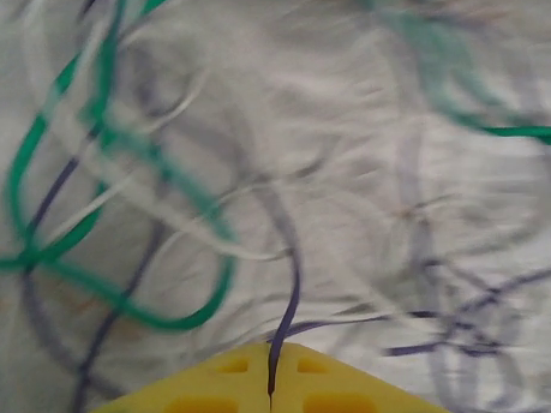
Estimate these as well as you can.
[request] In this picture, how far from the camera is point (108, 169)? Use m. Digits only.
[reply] 0.123
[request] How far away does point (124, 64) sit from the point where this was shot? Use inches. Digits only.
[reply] 5.0
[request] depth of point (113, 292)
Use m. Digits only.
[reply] 0.119
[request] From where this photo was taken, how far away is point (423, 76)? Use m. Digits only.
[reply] 0.167
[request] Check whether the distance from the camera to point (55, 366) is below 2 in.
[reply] No
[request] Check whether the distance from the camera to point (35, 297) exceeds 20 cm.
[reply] No
